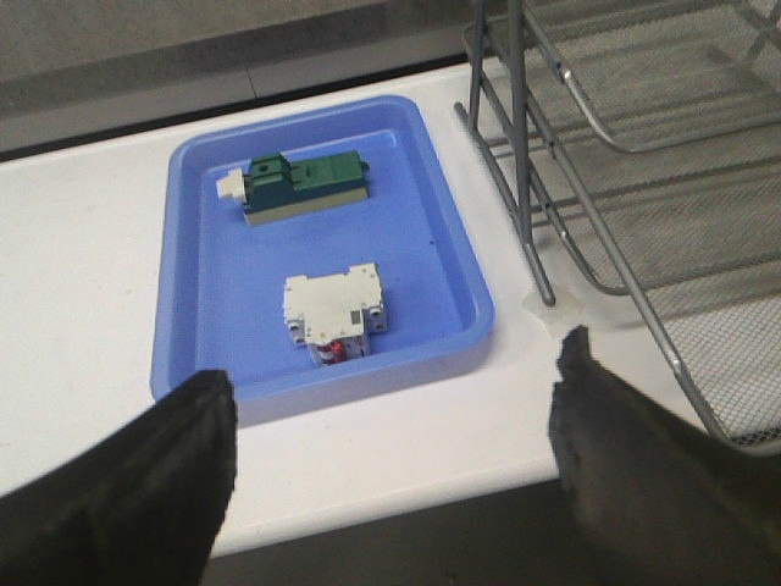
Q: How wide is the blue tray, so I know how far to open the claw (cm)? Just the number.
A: 25.8
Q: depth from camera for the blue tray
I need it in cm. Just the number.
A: 54.5
